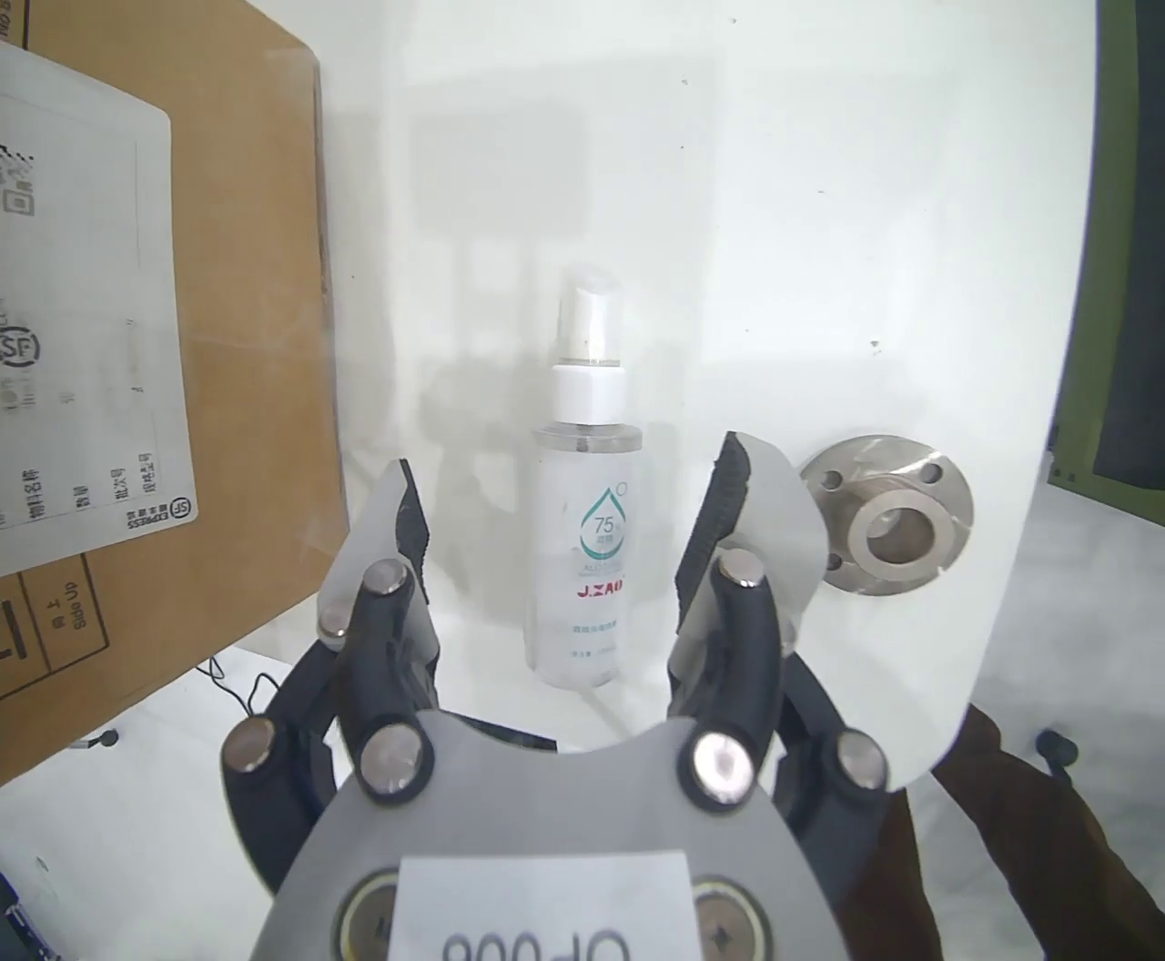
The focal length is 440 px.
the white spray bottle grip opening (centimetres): 3
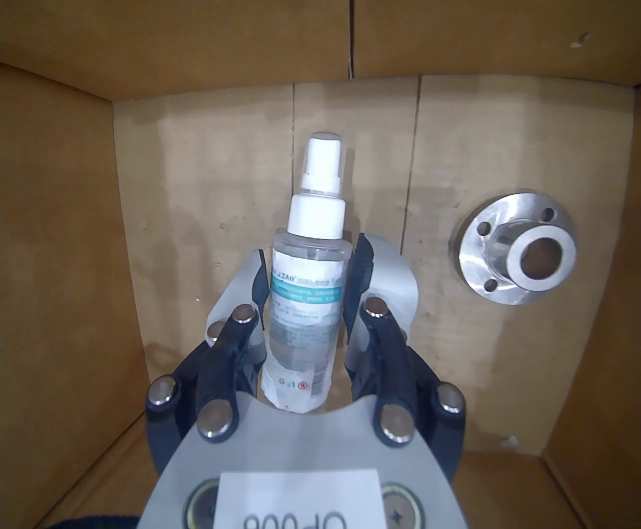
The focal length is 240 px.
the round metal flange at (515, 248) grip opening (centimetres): 6
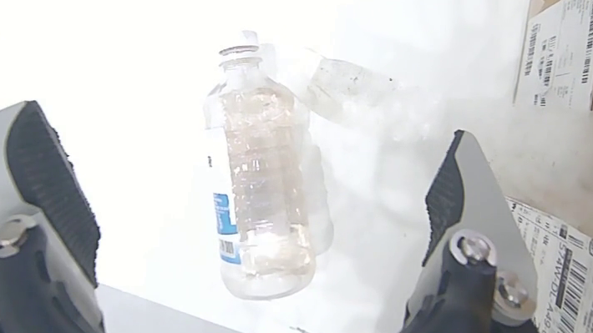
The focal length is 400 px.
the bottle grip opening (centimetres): 7
